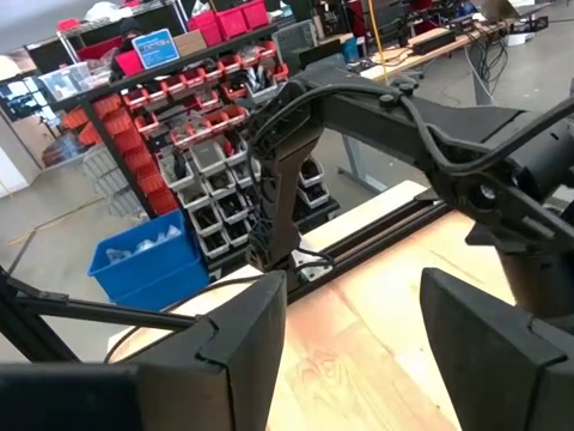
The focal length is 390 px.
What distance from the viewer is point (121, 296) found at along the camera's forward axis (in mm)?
2243

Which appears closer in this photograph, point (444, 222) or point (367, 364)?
point (367, 364)

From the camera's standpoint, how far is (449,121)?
25.9 cm

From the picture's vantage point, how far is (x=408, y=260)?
0.677 m

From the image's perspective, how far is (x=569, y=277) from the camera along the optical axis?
0.228 meters

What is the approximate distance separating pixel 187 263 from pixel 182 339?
230.2cm

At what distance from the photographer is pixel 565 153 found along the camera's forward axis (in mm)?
226

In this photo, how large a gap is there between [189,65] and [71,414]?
7.350 feet

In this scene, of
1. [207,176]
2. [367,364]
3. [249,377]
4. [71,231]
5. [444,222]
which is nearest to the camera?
[249,377]

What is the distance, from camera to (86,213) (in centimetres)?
436.4

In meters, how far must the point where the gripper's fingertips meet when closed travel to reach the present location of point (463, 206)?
0.165

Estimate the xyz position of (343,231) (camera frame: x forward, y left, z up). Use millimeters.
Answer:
(813, -121, -34)

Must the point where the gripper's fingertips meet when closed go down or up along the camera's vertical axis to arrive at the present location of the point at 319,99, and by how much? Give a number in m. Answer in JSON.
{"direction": "up", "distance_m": 0.119}

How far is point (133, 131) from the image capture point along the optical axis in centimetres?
236.6

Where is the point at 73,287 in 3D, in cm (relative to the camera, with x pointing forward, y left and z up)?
(295.2, 157.1, -53.4)

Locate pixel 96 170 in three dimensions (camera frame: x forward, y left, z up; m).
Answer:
(2.508, 1.193, 0.282)

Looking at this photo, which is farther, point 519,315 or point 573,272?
point 573,272

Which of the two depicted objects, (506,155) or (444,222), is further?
(444,222)

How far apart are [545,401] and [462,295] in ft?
0.098

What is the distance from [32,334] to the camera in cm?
55.3

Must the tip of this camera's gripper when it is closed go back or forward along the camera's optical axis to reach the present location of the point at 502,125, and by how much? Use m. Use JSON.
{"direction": "forward", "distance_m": 0.131}

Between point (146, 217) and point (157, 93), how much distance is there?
93.4 centimetres

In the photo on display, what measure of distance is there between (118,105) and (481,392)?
2.556 meters

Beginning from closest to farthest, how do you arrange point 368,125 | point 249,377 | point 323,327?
point 249,377, point 368,125, point 323,327

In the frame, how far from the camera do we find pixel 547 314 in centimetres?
24.4

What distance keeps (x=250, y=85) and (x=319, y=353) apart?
72.19 inches

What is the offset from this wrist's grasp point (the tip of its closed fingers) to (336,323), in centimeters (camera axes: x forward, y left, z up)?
(50.3, -6.1, -15.3)
